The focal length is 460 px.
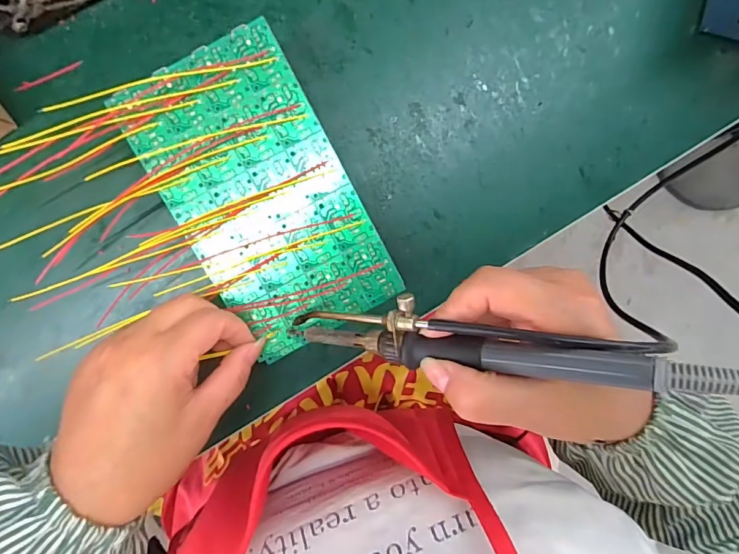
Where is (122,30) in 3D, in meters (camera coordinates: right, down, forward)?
(-0.167, -0.167, 0.307)

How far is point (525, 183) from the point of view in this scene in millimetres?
350

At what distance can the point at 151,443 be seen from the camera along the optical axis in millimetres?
211

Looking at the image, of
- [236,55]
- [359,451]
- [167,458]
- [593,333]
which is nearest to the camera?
[593,333]

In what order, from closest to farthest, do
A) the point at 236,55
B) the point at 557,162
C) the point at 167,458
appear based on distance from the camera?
the point at 167,458
the point at 236,55
the point at 557,162

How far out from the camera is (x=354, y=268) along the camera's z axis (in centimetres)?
28.5

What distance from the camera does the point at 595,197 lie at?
354 mm

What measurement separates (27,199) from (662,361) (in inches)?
15.14

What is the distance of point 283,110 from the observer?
27.0 cm

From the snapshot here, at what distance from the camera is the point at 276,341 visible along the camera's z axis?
0.286 m

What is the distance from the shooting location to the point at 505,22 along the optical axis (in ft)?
1.099

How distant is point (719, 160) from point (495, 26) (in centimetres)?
127.7

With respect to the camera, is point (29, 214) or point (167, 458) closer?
point (167, 458)

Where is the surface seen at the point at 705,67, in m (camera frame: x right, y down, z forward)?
(0.264, -0.164, 0.360)

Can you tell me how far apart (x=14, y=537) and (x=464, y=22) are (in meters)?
0.393

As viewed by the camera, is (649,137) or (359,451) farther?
(649,137)

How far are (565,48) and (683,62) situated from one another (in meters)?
0.096

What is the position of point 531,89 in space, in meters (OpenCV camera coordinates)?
(0.121, -0.140, 0.341)

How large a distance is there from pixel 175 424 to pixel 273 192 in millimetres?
139

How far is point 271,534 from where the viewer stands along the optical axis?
0.820 ft

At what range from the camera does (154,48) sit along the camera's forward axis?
1.020 feet

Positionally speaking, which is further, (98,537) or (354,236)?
(354,236)

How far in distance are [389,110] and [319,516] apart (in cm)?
27.0
